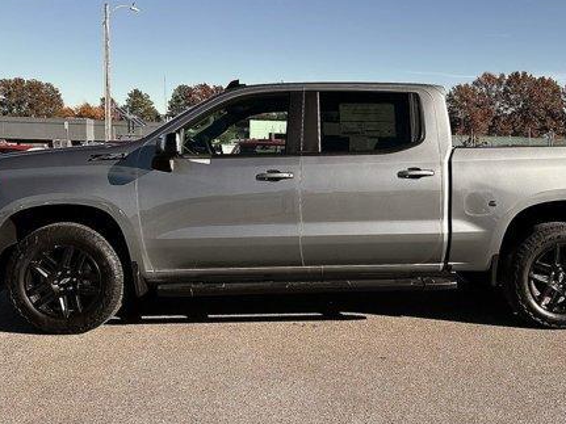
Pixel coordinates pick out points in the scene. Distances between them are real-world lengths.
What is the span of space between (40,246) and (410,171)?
9.53 ft

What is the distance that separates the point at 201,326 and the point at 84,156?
1641 millimetres

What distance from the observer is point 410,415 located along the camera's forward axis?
3.55m

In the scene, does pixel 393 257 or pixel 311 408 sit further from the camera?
pixel 393 257

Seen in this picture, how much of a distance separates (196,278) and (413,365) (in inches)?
72.0

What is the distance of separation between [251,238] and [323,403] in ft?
5.26

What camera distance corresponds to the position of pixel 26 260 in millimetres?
5008

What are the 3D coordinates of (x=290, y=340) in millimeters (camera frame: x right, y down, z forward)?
(63, 989, 4885)

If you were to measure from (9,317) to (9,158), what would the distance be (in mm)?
1449

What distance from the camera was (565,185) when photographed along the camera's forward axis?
490cm

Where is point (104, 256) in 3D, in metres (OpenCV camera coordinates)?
(-1.36, 0.34, 4.98)

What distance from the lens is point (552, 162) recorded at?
494 cm

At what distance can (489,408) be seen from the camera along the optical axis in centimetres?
361

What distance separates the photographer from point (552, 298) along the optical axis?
5.03 m

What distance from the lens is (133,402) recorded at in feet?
12.6

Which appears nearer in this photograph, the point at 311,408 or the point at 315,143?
the point at 311,408

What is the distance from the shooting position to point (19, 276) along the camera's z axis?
16.5ft

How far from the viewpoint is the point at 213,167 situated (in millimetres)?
4982

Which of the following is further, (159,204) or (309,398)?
(159,204)

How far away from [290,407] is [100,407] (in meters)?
1.11

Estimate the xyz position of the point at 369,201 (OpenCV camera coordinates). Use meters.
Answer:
(0.68, -0.08, 4.92)
